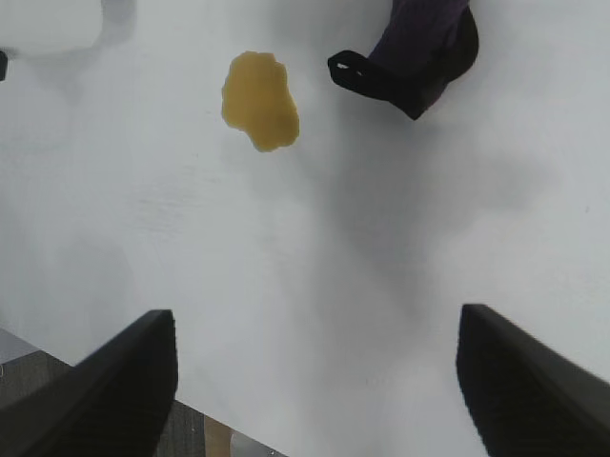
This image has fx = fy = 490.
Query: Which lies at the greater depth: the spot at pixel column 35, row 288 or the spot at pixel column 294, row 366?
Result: the spot at pixel column 35, row 288
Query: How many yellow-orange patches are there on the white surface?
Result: There is one yellow-orange patch.
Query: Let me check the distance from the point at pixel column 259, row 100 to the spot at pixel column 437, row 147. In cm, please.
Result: about 12.8 centimetres
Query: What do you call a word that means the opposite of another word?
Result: An antonym
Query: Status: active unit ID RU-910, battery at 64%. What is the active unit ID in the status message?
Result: The active unit ID is RU-910.
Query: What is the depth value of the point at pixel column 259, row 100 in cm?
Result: about 33.8 centimetres
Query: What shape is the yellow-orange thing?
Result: An irregular, wavy-edged blob
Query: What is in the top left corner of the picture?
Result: It is a smooth white object with a rounded corner, only partly in view.
